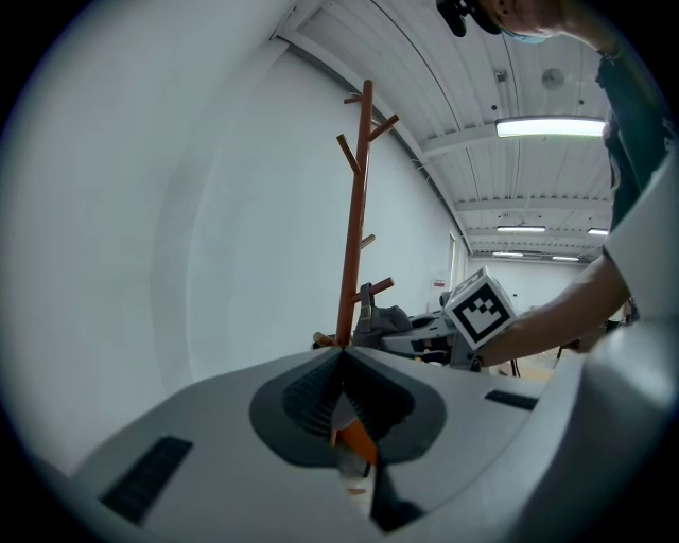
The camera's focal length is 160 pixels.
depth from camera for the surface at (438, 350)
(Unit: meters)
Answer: ~0.193 m
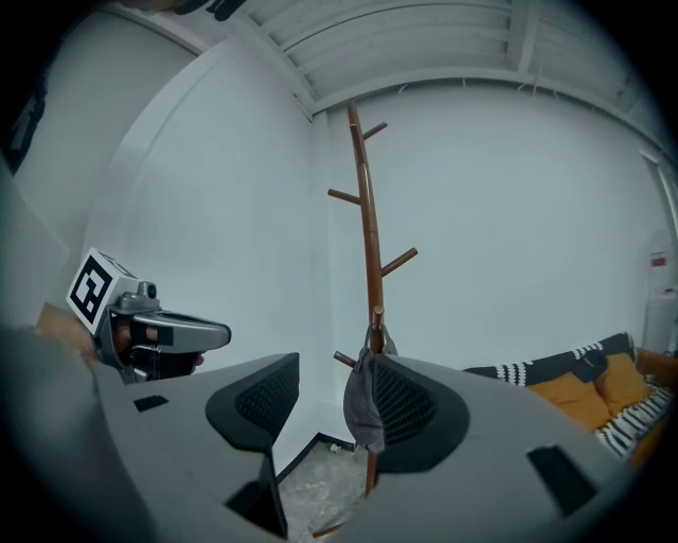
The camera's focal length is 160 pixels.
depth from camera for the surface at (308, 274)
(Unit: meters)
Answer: ~0.901 m
